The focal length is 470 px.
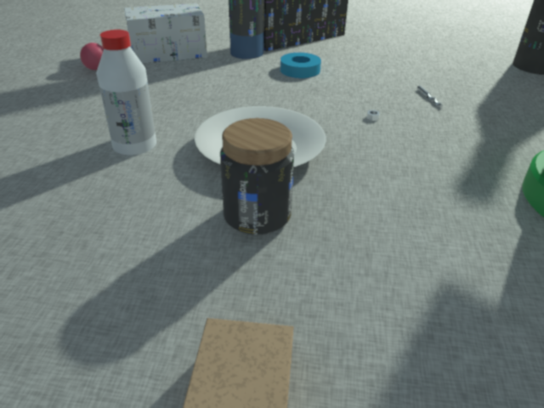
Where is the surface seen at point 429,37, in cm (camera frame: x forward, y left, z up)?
(93.4, -31.4, 33.1)

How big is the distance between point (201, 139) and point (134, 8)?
38.1cm

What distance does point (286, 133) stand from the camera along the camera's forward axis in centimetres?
41.8

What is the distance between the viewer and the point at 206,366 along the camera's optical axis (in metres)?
0.299

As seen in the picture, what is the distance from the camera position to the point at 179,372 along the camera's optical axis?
33.4 centimetres

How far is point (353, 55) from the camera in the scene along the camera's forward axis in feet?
2.778

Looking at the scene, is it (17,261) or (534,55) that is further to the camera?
(534,55)

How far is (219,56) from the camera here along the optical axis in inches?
32.74

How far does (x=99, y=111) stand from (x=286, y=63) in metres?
0.300

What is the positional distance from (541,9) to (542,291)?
55.2 cm

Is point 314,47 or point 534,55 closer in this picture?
point 534,55

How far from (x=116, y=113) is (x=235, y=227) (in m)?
0.206

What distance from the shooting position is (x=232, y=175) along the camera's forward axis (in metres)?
0.413

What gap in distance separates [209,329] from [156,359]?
0.053m

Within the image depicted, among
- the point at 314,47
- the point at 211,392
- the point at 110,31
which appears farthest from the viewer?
the point at 314,47

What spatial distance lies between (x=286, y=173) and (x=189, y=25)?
47.9 centimetres

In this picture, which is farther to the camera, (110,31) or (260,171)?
(110,31)

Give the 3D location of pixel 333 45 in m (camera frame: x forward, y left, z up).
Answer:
(0.888, -0.117, 0.300)

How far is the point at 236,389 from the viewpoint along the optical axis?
287mm

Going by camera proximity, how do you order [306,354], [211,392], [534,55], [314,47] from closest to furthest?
[211,392]
[306,354]
[534,55]
[314,47]

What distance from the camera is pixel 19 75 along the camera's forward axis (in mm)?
750

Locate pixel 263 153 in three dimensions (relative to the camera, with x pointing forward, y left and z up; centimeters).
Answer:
(39.5, 0.7, 4.3)

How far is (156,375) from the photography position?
33.2 centimetres
